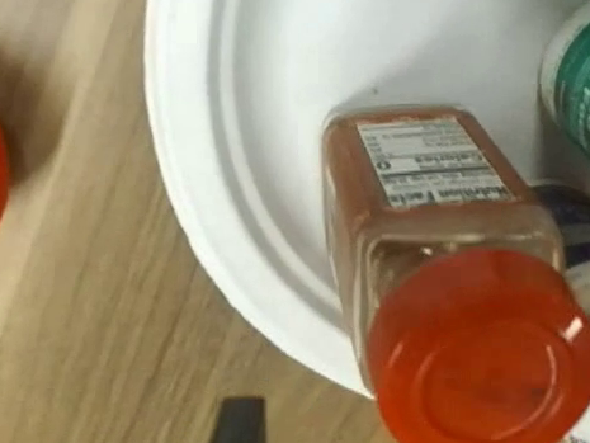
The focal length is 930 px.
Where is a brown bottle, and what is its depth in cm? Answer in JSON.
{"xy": [471, 330], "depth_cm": 16.9}
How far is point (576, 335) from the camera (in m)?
0.17
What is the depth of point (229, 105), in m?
0.24
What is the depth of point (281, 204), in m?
0.27
